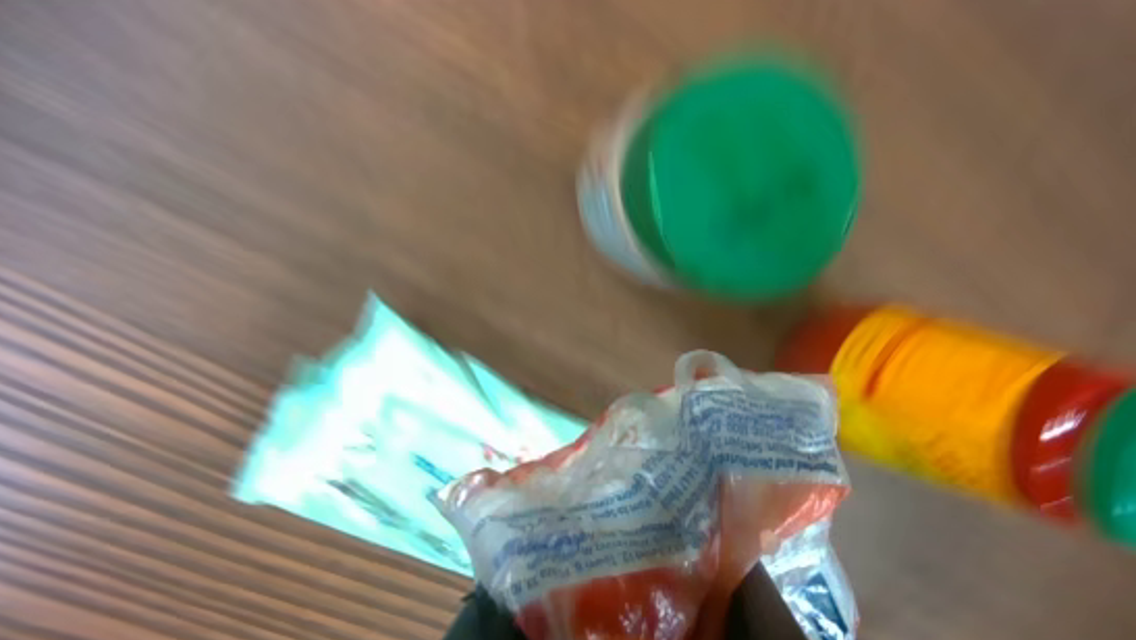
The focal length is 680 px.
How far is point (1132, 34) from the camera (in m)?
0.32
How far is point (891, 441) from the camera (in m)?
0.22
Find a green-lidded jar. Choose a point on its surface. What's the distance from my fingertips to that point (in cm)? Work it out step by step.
Where the fingertips would meet: pixel (636, 600), depth: about 9.5 cm
Green-lidded jar: pixel (721, 171), depth: about 18.3 cm
Ahead = object depth - fingertip depth = 18.3 - 9.5 = 8.8 cm
Right of the fingertips: about 2.2 cm
Down from the fingertips: about -8.5 cm
Total distance = sqrt(ahead^2 + right^2 + down^2) = sqrt(8.8^2 + 2.2^2 + (-8.5)^2) = 12.4 cm
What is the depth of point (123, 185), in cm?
20.9
